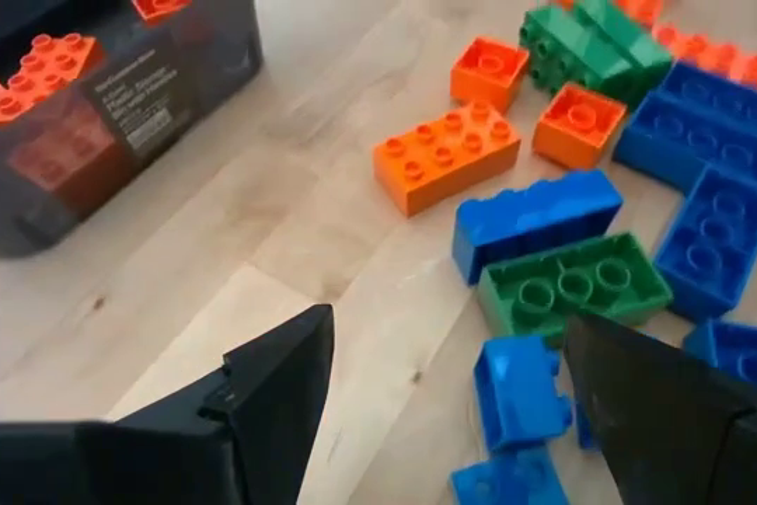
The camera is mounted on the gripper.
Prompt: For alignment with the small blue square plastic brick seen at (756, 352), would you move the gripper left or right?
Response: right

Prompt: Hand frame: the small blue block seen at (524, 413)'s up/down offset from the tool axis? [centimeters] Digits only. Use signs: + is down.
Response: 3.8

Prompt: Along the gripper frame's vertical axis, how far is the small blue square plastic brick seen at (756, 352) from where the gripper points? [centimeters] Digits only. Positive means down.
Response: 3.0

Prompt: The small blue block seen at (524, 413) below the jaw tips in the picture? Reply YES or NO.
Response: YES

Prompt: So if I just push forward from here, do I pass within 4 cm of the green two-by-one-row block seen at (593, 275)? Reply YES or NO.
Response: NO

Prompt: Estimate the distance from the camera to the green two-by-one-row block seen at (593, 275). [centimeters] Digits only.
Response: 17.8

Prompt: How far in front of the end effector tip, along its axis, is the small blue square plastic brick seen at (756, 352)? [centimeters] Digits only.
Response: 4.0

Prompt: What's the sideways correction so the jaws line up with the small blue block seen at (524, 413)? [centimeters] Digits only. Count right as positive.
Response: 2.6

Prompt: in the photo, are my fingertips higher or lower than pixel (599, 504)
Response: higher

